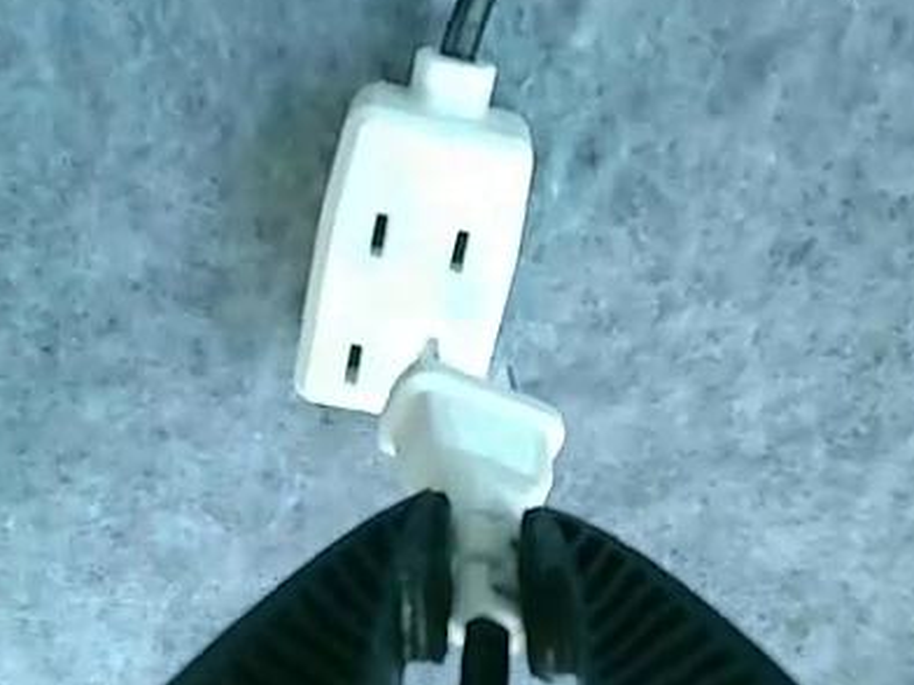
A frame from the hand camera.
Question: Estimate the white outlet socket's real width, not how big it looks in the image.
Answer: 2.9 centimetres.

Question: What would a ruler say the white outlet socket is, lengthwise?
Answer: 5.4 centimetres.

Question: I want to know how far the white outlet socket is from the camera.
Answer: 15.5 centimetres.

